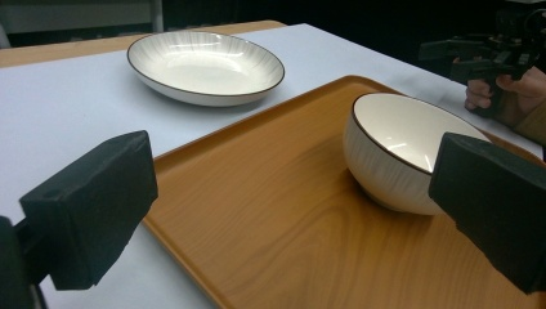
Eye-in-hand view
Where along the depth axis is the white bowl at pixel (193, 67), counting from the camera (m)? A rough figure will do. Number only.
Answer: 0.36
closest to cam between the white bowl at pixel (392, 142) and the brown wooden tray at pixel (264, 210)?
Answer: brown wooden tray
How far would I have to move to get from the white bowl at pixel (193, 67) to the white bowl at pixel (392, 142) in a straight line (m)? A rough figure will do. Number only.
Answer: 0.26
